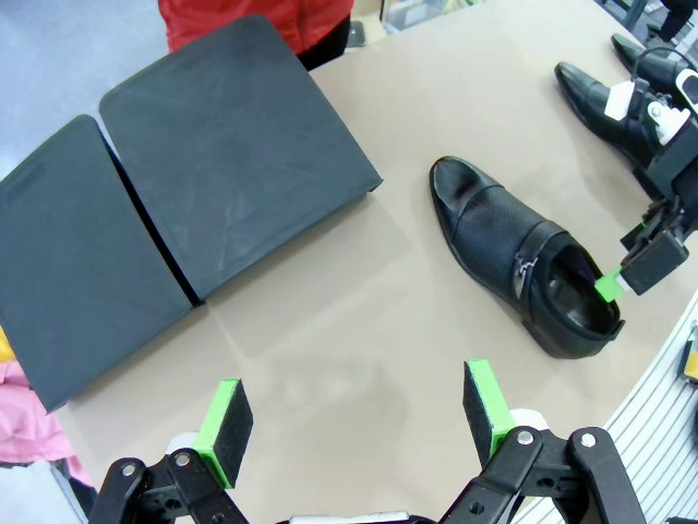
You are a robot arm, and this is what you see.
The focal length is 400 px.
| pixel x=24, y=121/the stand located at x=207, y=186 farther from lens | Pixel x=24, y=121. |
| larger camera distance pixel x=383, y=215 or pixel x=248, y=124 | Pixel x=383, y=215. |
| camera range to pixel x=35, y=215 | 12.5 in. |
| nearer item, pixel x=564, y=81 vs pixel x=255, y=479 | Pixel x=255, y=479. |
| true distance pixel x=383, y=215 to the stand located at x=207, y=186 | 7.7 in. |
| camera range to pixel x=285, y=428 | 14.9 in. |
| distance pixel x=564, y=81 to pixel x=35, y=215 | 28.0 in. |
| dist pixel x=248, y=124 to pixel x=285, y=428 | 12.1 in. |
